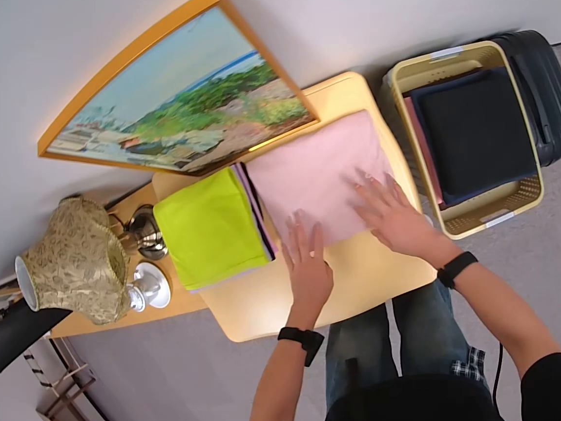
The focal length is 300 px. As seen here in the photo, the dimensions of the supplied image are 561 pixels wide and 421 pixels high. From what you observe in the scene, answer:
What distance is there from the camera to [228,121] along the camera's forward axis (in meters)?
0.45

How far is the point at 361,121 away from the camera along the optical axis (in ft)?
1.78

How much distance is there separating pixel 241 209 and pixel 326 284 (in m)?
0.21

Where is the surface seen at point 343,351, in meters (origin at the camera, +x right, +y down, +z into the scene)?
(0.129, 0.323, 0.621)

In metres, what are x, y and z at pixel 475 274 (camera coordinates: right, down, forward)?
(0.264, 0.095, 0.346)

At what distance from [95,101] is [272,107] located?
0.27 metres

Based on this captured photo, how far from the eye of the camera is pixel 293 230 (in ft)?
1.92

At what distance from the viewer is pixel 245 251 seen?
575 millimetres

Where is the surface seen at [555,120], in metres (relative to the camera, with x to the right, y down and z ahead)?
(0.606, -0.202, 0.439)

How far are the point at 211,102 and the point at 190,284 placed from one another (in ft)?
1.39

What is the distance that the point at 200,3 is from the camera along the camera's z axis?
19.9cm

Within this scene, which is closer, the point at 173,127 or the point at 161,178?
the point at 173,127

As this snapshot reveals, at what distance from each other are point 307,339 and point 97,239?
0.46 metres

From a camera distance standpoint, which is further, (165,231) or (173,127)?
(165,231)

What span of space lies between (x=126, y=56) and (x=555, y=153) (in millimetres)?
817

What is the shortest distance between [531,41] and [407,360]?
82.8 centimetres

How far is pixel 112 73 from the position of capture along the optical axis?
9.33 inches

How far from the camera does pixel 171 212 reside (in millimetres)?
609

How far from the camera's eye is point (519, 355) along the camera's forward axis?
0.26 meters

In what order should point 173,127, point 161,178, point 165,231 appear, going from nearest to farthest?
point 173,127, point 165,231, point 161,178

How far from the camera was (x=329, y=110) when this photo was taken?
564 mm

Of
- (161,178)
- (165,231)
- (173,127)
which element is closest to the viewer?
(173,127)
